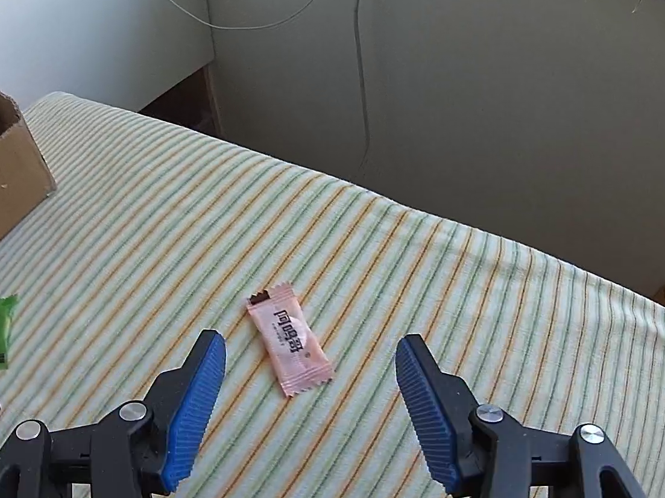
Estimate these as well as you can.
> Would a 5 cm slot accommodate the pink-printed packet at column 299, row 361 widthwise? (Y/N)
Y
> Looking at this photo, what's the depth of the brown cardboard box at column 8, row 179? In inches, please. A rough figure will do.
7 in
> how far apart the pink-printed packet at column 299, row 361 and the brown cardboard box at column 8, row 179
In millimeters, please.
216 mm
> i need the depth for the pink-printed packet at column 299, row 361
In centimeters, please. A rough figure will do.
15 cm
